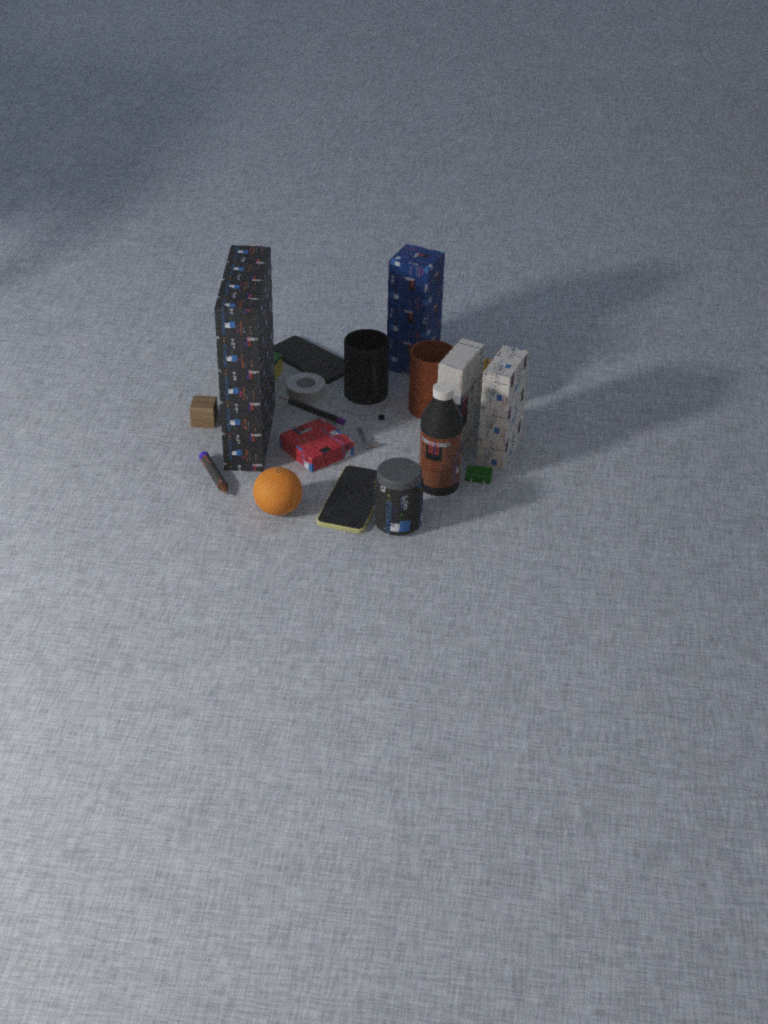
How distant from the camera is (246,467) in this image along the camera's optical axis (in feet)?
7.024

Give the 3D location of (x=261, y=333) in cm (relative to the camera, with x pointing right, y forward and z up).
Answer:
(-17.7, 204.4, 25.8)

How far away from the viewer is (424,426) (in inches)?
80.58

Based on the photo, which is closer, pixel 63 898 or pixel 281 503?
pixel 63 898

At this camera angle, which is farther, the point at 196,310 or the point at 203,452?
the point at 196,310

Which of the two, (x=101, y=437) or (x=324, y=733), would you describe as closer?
(x=324, y=733)

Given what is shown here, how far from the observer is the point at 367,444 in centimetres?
219.6

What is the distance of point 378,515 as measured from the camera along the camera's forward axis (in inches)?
79.38

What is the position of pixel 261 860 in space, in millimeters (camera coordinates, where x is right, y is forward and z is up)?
(-135, 1559, -384)

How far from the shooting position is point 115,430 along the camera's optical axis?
2.227 meters

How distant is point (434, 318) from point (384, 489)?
46.0 cm

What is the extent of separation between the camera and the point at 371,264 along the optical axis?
269.4cm

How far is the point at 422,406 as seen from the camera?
2255mm

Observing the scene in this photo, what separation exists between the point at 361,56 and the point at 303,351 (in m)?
1.487

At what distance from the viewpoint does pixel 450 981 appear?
4.727 ft

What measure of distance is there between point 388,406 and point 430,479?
249 mm

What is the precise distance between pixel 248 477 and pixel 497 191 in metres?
1.132
